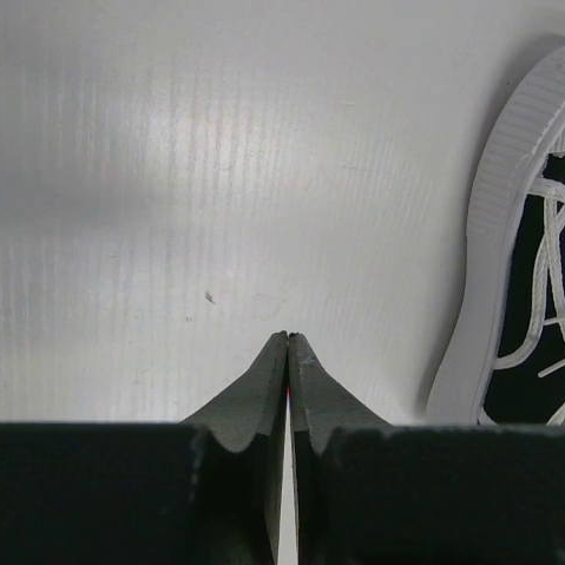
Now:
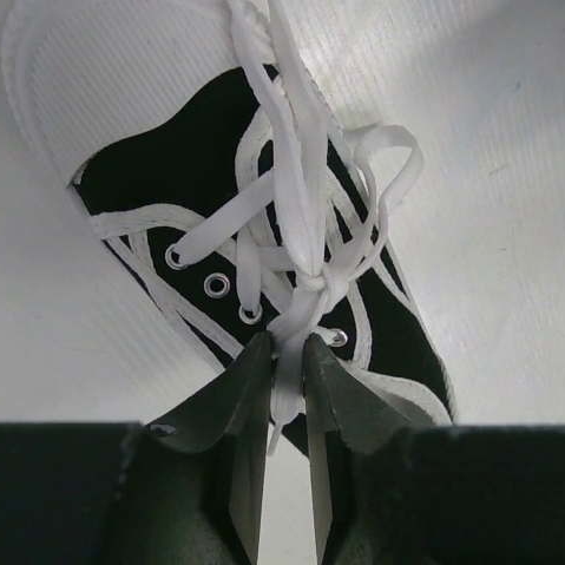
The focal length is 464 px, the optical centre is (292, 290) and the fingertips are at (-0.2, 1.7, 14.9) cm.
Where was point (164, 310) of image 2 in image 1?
[546, 260]
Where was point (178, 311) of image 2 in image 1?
[549, 267]
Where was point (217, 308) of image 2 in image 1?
out of view
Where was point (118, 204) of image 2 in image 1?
out of view
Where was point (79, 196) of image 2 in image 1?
[547, 163]
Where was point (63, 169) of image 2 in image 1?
[559, 143]
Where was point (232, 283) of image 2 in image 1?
out of view
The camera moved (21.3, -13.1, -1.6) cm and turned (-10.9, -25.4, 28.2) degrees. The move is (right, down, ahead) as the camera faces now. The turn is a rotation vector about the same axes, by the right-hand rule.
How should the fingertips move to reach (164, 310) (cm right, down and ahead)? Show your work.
In image 1: (546, 260)
Lens distortion: small
Corrected for the turn = (546, 260) rotated by (10.9, 25.4, -28.2) degrees = (850, -121)
Shift in x = 850 − 164 = 686 px
Pixels from centre = 850 − 292 = 558 px
Depth = (focal length × move right − pixels from centre × move ahead) ÷ shift = (464 × 21.3 − 558 × (-1.6)) ÷ 686 = (9883.2 − (-892.8)) ÷ 686 = 10776 ÷ 686 = 15.7 cm
Right of the camera = (x − centre x) × depth ÷ focal length = (164 − 292) × 15.7 ÷ 464 = -4.3 cm
Down from the camera = (y − centre y) × depth ÷ focal length = (310 − 290) × 15.7 ÷ 464 = 0.7 cm
From the fingertips = (right, down, depth) − fingertips = (-4.3, 0.7, 15.7) − (-0.2, 1.7, 14.9) = (-4.1, -1.0, 0.8) cm
Between the fingers? maybe
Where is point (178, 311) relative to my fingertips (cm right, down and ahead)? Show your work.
In image 1: (549, 267)
Lens distortion: small
Corrected for the turn = (549, 267) rotated by (10.9, 25.4, -28.2) degrees = (861, -115)
Shift in x = 861 − 178 = 683 px
Pixels from centre = 861 − 292 = 569 px
Depth = (focal length × move right − pixels from centre × move ahead) ÷ shift = (464 × 21.3 − 569 × (-1.6)) ÷ 683 = (9883.2 − (-910.4)) ÷ 683 = 10793.6 ÷ 683 = 15.8 cm
Right of the camera = (x − centre x) × depth ÷ focal length = (178 − 292) × 15.8 ÷ 464 = -3.9 cm
Down from the camera = (y − centre y) × depth ÷ focal length = (311 − 290) × 15.8 ÷ 464 = 0.7 cm
From the fingertips = (right, down, depth) − fingertips = (-3.9, 0.7, 15.8) − (-0.2, 1.7, 14.9) = (-3.7, -1.0, 0.9) cm
Between the fingers? maybe
